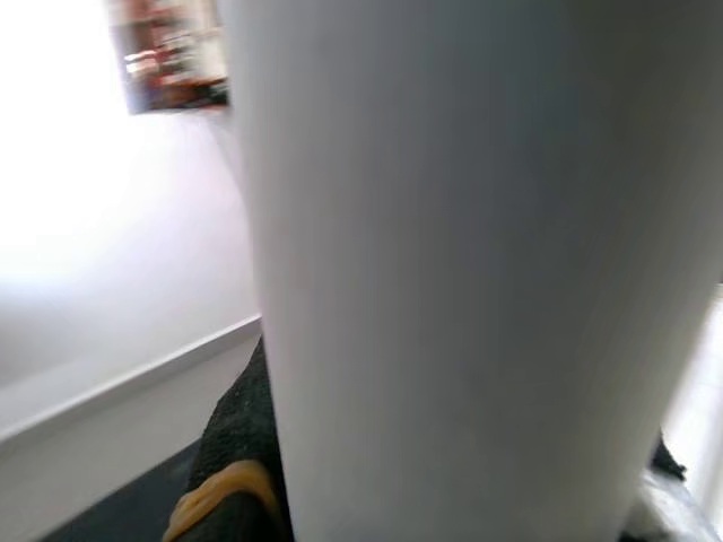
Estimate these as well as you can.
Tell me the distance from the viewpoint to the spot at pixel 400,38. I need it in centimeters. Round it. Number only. 4
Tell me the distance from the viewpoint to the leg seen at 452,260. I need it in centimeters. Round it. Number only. 5
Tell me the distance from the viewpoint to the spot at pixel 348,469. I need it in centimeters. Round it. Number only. 6
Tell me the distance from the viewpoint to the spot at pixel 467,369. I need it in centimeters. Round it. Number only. 5
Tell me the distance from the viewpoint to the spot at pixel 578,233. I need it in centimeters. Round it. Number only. 5
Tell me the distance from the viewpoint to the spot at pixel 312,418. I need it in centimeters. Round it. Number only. 6
